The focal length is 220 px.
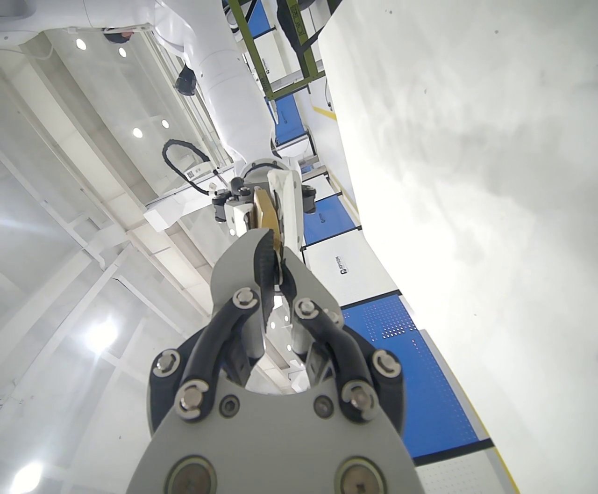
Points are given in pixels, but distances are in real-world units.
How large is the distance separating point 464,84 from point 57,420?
3.18 metres

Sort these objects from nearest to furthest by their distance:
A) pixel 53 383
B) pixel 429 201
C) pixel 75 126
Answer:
pixel 429 201
pixel 53 383
pixel 75 126

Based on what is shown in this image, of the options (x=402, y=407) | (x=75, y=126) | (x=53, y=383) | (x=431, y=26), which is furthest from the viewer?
(x=75, y=126)

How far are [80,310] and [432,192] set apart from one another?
10.191 feet

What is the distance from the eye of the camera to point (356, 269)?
2.96m

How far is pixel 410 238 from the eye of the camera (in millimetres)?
392

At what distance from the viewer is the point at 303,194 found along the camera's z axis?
0.632 feet

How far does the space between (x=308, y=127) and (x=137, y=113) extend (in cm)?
367.9

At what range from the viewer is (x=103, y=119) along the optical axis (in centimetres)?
328.3

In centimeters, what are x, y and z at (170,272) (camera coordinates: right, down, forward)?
(-180.6, 38.0, 356.8)

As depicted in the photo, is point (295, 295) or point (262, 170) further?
point (262, 170)

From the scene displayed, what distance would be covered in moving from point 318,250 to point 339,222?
729mm

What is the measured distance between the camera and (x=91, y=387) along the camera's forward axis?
212.2cm

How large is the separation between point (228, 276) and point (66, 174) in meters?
3.72

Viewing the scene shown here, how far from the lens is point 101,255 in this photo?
2701mm

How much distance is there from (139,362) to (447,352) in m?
3.35

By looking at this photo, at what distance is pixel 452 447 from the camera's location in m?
1.40

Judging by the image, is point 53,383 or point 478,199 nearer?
point 478,199

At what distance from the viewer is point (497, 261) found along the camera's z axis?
0.646 feet

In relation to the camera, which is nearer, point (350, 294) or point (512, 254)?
point (512, 254)

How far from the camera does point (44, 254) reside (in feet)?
6.95

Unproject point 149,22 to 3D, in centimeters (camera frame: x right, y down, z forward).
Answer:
(-20.8, -35.3, 31.6)

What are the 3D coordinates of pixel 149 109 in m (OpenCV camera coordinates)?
(-2.549, -2.661, 4.103)
